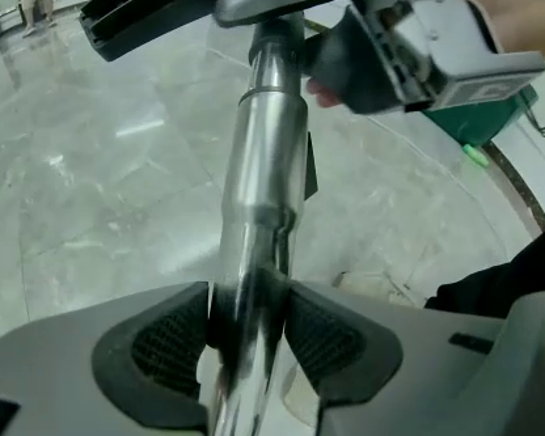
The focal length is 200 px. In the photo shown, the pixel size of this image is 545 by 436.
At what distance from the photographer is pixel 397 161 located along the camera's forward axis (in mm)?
607

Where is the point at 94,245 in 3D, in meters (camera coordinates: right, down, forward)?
(-0.296, 0.058, 0.261)

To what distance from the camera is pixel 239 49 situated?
0.799 meters

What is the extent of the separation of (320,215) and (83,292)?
45.2 centimetres

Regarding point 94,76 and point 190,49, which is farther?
point 190,49

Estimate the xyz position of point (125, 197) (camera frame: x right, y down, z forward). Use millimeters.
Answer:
(-278, -32, 314)

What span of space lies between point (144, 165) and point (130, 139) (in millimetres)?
101

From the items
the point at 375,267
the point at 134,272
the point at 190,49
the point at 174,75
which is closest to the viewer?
the point at 134,272

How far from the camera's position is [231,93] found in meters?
0.556

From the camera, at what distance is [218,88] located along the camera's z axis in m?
0.556

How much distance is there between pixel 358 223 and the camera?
1.423ft

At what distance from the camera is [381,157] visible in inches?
23.29

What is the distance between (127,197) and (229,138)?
0.274m

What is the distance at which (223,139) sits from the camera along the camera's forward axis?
0.446 metres

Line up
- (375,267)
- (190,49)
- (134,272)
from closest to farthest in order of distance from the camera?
(134,272)
(375,267)
(190,49)

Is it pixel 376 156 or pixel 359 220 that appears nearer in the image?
pixel 359 220

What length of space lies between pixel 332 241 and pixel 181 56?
3.055 feet

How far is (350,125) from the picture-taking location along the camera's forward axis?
63.9cm

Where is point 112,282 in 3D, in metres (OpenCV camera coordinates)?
(-0.246, 0.111, 0.251)

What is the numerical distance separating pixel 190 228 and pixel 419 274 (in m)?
0.507

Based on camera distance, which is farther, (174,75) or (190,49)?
(190,49)

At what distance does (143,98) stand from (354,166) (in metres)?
0.654

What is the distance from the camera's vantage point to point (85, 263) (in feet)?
0.798
